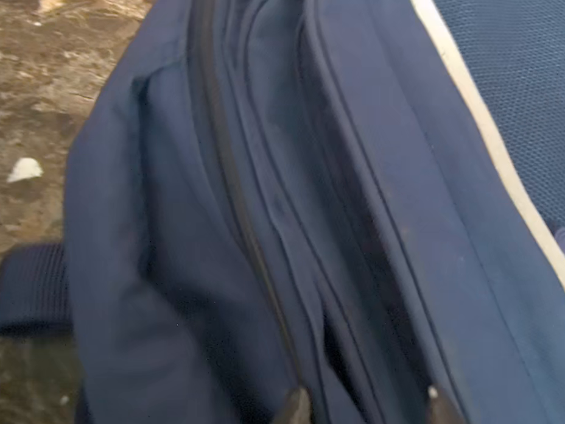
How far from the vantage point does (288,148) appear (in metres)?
0.12

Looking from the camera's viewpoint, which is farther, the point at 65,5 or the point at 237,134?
the point at 65,5

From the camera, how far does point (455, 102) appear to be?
0.410ft

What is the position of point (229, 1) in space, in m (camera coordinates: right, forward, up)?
(-0.016, 0.135, 0.064)

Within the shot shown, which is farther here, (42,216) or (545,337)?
(42,216)

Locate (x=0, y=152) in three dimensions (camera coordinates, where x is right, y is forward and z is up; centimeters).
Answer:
(-10.2, 17.8, 2.2)

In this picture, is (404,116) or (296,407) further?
(404,116)

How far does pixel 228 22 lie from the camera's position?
13.1cm

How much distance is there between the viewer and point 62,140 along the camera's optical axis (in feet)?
0.59

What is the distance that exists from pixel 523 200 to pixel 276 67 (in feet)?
0.29

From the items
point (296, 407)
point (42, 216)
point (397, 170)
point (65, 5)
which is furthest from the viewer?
point (65, 5)

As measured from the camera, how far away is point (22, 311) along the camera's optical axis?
14.7 centimetres

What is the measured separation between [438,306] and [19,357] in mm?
141

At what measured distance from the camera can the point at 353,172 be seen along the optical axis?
0.11 meters

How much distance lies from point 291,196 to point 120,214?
0.05 meters

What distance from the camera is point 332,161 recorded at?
0.12m

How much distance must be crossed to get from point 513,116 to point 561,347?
7.3cm

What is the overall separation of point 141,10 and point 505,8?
0.522ft

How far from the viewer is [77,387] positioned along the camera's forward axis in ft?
0.53

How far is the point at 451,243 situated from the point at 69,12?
185 millimetres

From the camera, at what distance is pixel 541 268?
0.11 metres

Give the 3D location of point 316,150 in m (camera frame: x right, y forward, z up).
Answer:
(0.011, 0.122, 0.017)

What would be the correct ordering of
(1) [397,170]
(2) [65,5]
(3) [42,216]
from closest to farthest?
(1) [397,170] < (3) [42,216] < (2) [65,5]
